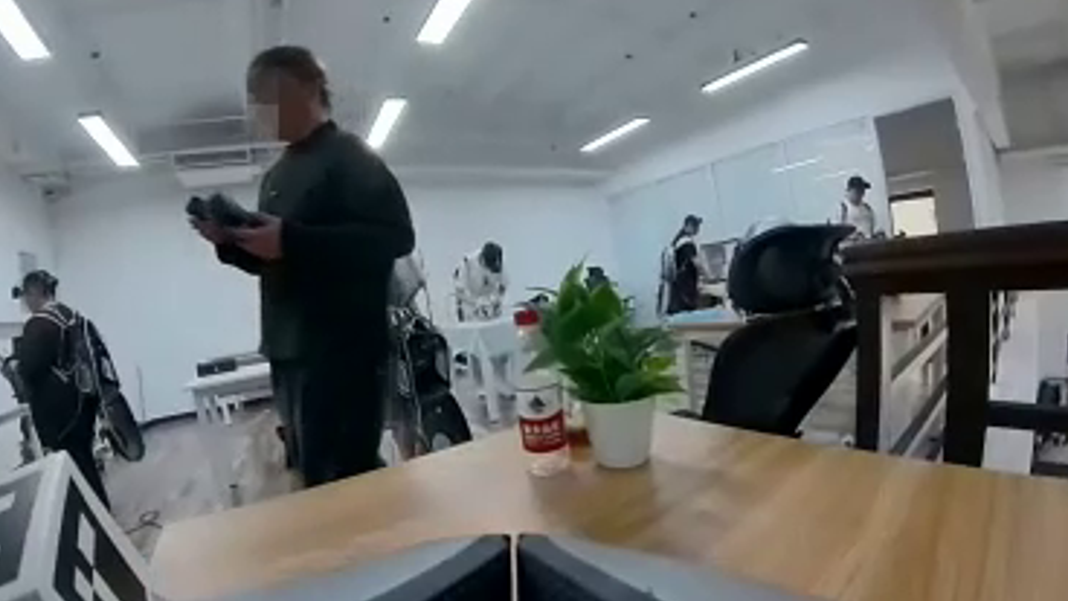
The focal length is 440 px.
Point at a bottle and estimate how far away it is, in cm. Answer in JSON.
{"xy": [538, 387], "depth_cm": 55.1}
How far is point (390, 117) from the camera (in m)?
3.877
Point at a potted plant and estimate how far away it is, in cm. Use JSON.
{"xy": [613, 367], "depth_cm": 53.4}
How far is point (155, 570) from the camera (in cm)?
38.3
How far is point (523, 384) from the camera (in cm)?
55.7
